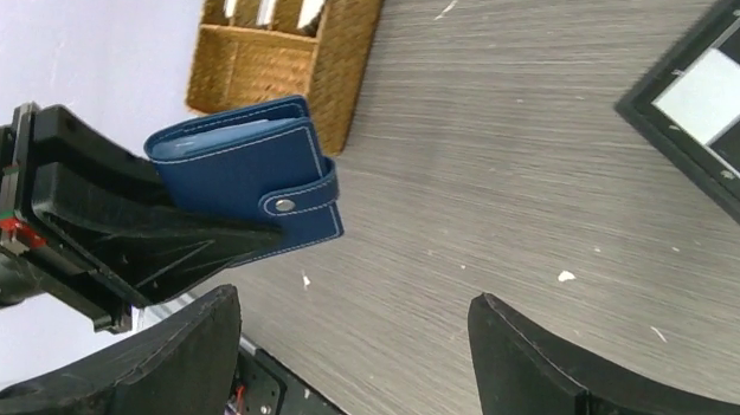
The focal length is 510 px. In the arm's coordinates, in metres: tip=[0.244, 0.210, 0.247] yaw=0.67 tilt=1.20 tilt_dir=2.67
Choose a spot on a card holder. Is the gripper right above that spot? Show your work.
Card holder: at (244, 167)
Spot straight below the gripper: (640, 301)
Offset right in the picture: about -0.092 m
Offset up in the picture: about 0.060 m
Picture right, in the arm's axes = (cos(yaw), sin(yaw)) = (cos(0.67), sin(0.67)) = (0.784, 0.621)
Picture up, in the arm's axes = (-sin(yaw), cos(yaw)) = (-0.621, 0.784)
Move = offset right * picture right + offset up * picture up = -0.092 * (0.784, 0.621) + 0.060 * (-0.621, 0.784) = (-0.109, -0.010) m
Goal = tip + move = (0.244, 0.210) + (-0.109, -0.010) = (0.135, 0.200) m
Distance to move = sqrt((-0.109)^2 + (-0.010)^2) = 0.109 m
Lined up (within 0.02 m)? 0.109 >= 0.02, so no
